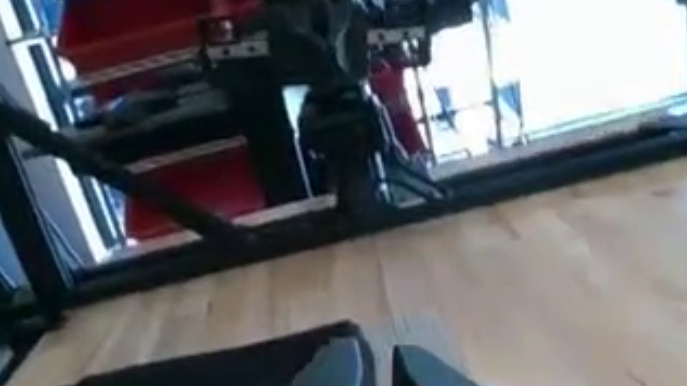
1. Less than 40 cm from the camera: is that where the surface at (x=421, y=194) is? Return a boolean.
False
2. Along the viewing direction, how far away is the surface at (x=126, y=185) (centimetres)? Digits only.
82.4
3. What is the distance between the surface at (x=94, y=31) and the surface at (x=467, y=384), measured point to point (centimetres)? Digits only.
253.3
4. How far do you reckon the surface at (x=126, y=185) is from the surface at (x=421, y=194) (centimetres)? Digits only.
34.5
